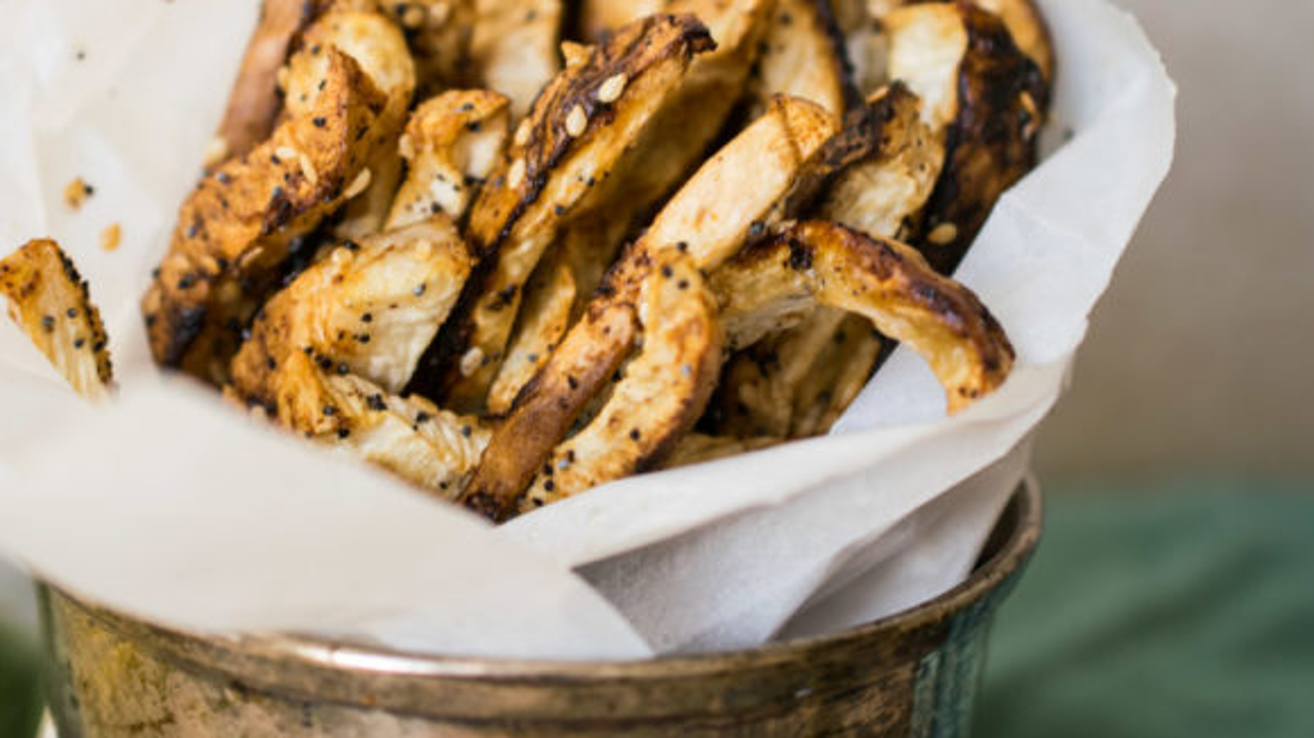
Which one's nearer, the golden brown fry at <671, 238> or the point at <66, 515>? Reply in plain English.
The closer one is the point at <66, 515>.
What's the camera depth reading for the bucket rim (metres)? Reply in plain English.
It's 0.260 m away.
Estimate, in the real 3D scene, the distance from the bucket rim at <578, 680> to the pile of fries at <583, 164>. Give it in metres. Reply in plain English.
Looks like 0.063 m.
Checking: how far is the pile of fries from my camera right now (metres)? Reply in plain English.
About 0.284 m.
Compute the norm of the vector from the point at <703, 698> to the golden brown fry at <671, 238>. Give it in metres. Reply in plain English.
Somewhere around 0.055 m.
